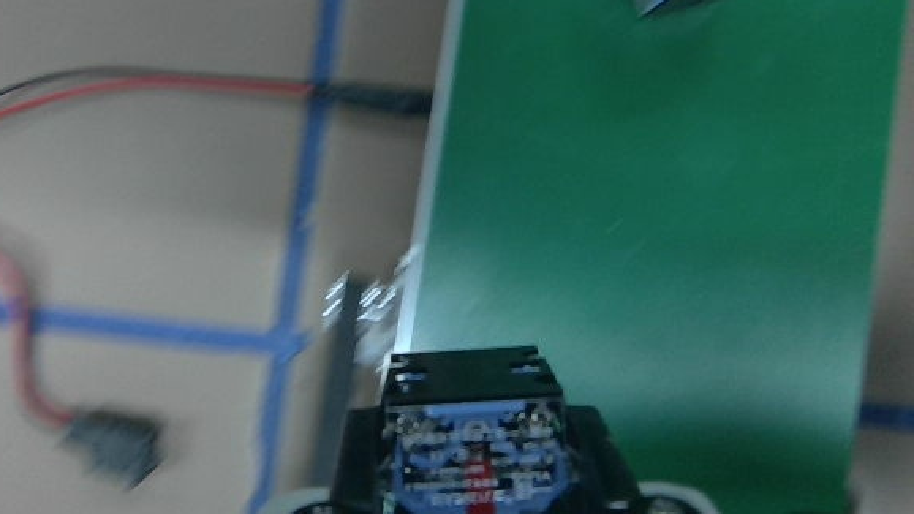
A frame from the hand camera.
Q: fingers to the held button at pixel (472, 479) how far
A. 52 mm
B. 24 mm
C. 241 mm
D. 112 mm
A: B
